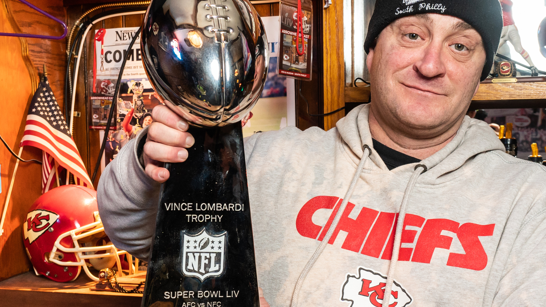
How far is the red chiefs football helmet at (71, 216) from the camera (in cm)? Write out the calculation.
Opposite edges: (60, 185), (93, 278)
True size ≈ 26.1 cm
Size in pixels = √((93 − 60)² + (278 − 185)²) = 99 px
Focal length ≈ 630 px
Depth = focal length × true size / size in pixels = 630 × 26.1 / 99 = 166.1 cm
